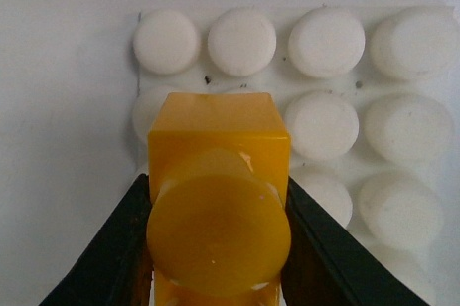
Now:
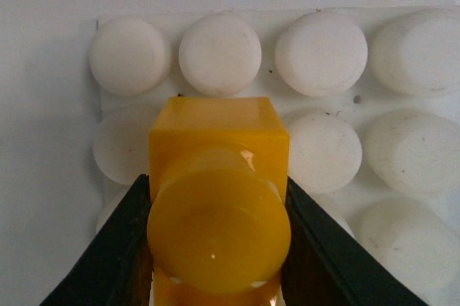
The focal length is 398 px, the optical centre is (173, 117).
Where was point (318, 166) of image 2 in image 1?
[321, 136]
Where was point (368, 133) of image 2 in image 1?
[364, 110]
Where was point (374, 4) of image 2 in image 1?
[374, 4]
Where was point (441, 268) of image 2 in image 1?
[424, 226]
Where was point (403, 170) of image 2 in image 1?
[394, 141]
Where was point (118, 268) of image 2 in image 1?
on the gripper
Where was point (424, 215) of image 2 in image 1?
[412, 181]
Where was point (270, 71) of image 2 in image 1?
[284, 58]
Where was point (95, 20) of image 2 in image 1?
[138, 13]
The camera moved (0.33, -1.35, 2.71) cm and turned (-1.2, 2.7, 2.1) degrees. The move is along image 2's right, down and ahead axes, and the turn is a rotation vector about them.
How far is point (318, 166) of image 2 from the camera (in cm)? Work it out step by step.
In image 1: (321, 136)
Lens distortion: small
With the camera's turn undone = (321, 136) rotated by (1.2, -2.7, -2.1) degrees = (300, 122)
Shift in y = 122 - 166 = -44 px
Pixels from centre = 122 - 117 = 5 px
Depth = (focal length · move down - pixels from centre · move ahead) / shift = (398 · (-1.35) - 5 · 2.71) / (-44) = (-537.3 - 13.55) / (-44) = -550.85 / (-44) = 12.5 cm
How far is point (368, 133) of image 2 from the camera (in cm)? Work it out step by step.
In image 1: (364, 110)
Lens distortion: small
With the camera's turn undone = (364, 110) rotated by (1.2, -2.7, -2.1) degrees = (341, 95)
Shift in y = 95 - 133 = -38 px
Pixels from centre = 95 - 117 = -22 px
Depth = (focal length · move down - pixels from centre · move ahead) / shift = (398 · (-1.35) - (-22) · 2.71) / (-38) = (-537.3 - (-59.62)) / (-38) = -477.68 / (-38) = 12.6 cm
